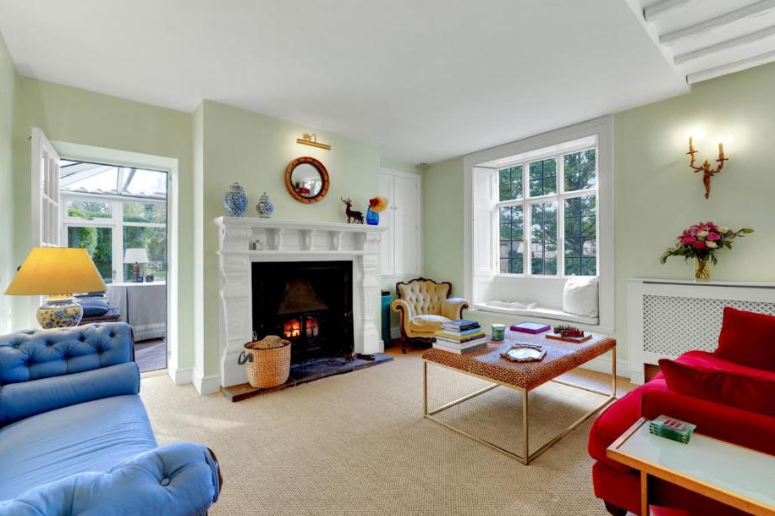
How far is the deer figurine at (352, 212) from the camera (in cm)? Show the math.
Opposite edges: (349, 198), (356, 223)
True size ≈ 29.2 cm
Apparent size = √((356 - 349)² + (223 - 198)²) = 26 px
Focal length ≈ 380 px
Depth = focal length · true size / apparent size = 380 · 29.2 / 26 = 426.8 cm
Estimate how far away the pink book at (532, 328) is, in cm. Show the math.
Opposite edges: (510, 325), (549, 330)
True size ≈ 32.3 cm
Apparent size = √((549 - 510)² + (330 - 325)²) = 39 px
Depth = focal length · true size / apparent size = 380 · 32.3 / 39 = 314.7 cm
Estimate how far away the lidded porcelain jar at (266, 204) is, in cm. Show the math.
Opposite edges: (264, 192), (264, 218)
True size ≈ 24.4 cm
Apparent size = 218 - 192 = 26 px
Depth = focal length · true size / apparent size = 380 · 24.4 / 26 = 356.6 cm
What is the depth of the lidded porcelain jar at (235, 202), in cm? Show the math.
Opposite edges: (235, 182), (235, 217)
True size ≈ 30.4 cm
Apparent size = 217 - 182 = 35 px
Depth = focal length · true size / apparent size = 380 · 30.4 / 35 = 330.1 cm
